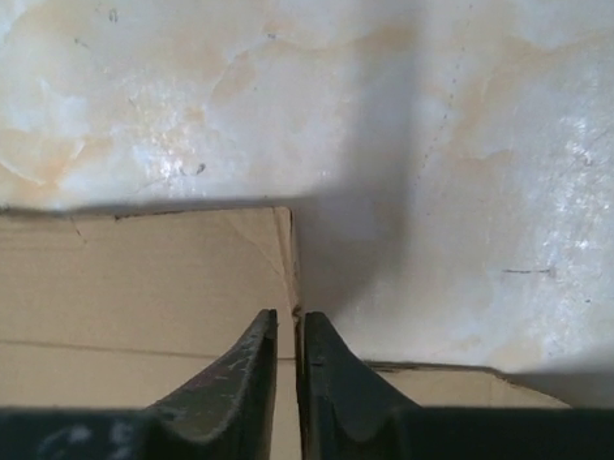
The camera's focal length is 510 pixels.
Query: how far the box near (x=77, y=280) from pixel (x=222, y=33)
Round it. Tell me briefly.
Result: They're about 4 inches apart.
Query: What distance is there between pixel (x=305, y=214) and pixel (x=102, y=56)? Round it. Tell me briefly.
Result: Close to 3 inches.
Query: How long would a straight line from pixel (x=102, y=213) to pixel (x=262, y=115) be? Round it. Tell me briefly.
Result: Estimated: 3 inches.
